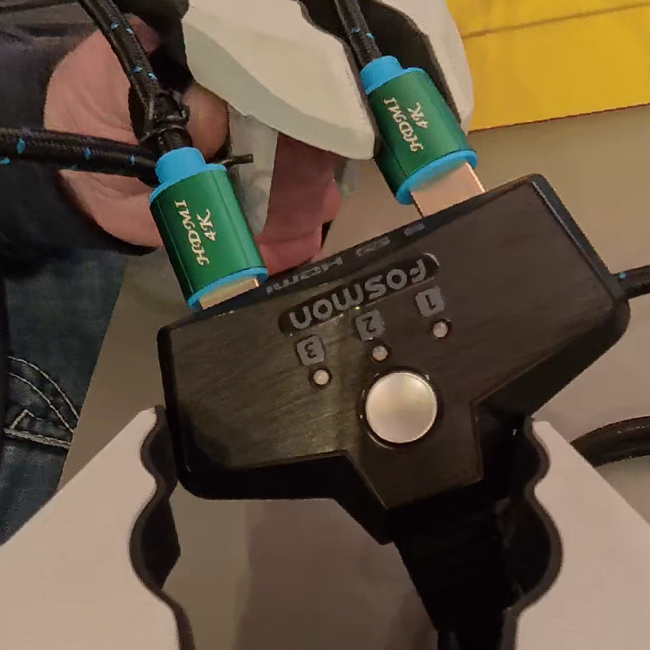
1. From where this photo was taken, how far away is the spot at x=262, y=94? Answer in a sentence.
The camera is separated from the spot at x=262, y=94 by 160 mm.
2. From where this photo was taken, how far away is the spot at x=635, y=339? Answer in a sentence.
The camera is separated from the spot at x=635, y=339 by 256 mm.
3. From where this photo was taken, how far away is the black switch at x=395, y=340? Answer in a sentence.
The camera is separated from the black switch at x=395, y=340 by 133 mm.
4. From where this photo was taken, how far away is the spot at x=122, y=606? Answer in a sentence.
The camera is separated from the spot at x=122, y=606 by 76 mm.
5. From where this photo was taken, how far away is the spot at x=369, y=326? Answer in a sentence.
The camera is separated from the spot at x=369, y=326 by 135 mm.
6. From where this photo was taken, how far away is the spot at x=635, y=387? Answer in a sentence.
The camera is separated from the spot at x=635, y=387 by 238 mm.
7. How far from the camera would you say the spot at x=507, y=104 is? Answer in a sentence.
The spot at x=507, y=104 appears at a camera distance of 375 mm.
